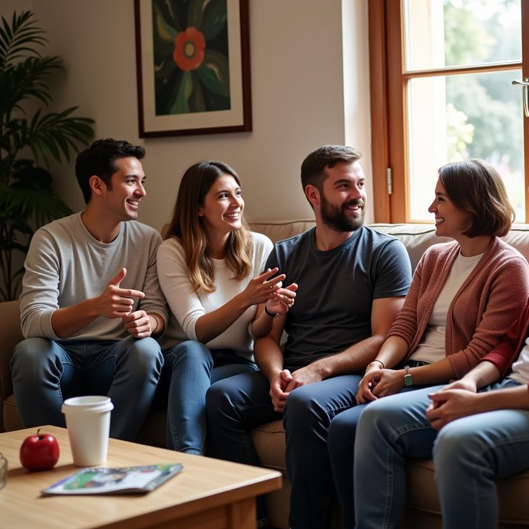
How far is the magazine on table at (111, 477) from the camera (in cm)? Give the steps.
Edges: (51, 484), (174, 477)
Real span ≈ 24.2 cm
Span in pixels = √((174 - 51)² + (484 - 477)²) = 123 px
Focal length ≈ 870 px
Distance from the camera = focal length · real span / span in pixels = 870 · 24.2 / 123 = 171.2 cm
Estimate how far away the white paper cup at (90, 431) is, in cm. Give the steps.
Edges: (87, 396), (87, 467)
Real span ≈ 15.2 cm
Span in pixels = 467 - 396 = 71 px
Distance from the camera = focal length · real span / span in pixels = 870 · 15.2 / 71 = 186.3 cm
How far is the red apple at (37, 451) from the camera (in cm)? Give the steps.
Edges: (39, 430), (39, 471)
Real span ≈ 8.9 cm
Span in pixels = 471 - 430 = 41 px
Distance from the camera = focal length · real span / span in pixels = 870 · 8.9 / 41 = 188.9 cm
